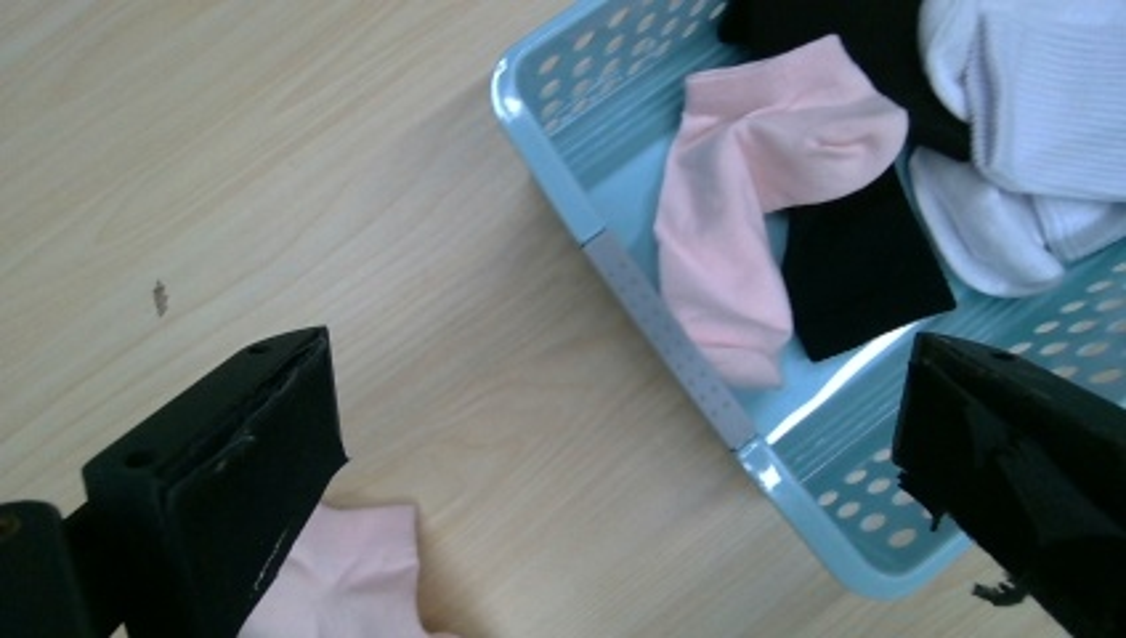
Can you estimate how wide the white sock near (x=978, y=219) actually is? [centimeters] That'd be about 4.4 centimeters.
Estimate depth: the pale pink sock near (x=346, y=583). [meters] It's about 0.251 meters away.
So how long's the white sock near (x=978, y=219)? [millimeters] I'd put the white sock near (x=978, y=219) at 66 millimeters.
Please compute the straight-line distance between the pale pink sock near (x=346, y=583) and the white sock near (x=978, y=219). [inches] 12.5 inches
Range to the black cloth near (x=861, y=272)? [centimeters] I'd estimate 25.7 centimeters.
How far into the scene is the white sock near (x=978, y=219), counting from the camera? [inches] Close to 9.8 inches.
